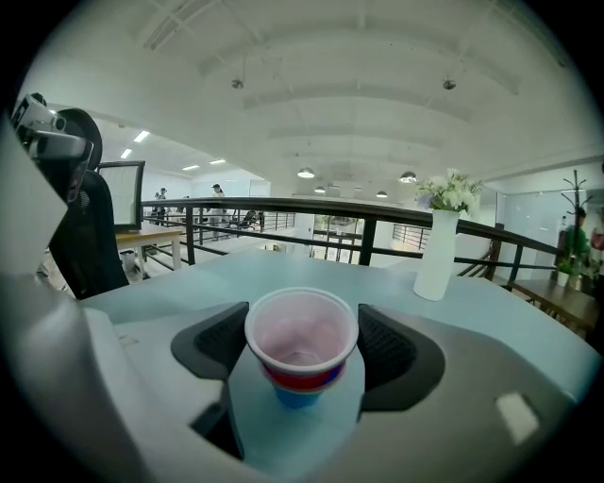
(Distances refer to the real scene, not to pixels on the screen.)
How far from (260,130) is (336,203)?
15.717 ft

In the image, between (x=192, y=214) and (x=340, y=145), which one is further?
(x=340, y=145)

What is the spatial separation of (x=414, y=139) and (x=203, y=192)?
29.539ft

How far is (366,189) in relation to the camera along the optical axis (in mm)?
6508

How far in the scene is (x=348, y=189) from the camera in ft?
22.012

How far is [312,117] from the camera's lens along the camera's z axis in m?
3.386

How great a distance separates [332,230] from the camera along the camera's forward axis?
7.842m

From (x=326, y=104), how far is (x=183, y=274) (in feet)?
14.286

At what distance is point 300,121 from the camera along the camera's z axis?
3.582 m

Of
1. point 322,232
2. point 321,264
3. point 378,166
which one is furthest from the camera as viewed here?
point 322,232

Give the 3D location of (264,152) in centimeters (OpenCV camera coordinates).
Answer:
(-136.7, -306.3, 470.3)

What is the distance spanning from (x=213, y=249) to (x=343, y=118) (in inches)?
177.43

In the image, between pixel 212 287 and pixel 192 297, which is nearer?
pixel 192 297

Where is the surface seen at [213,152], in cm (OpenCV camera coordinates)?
(-234.7, -222.7, 312.4)

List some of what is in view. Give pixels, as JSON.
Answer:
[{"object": "blue cup", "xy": [297, 394]}, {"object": "red cup", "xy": [302, 341]}]

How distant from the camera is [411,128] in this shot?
2.912 m

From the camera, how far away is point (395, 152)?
425.0cm

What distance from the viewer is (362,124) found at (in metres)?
3.349
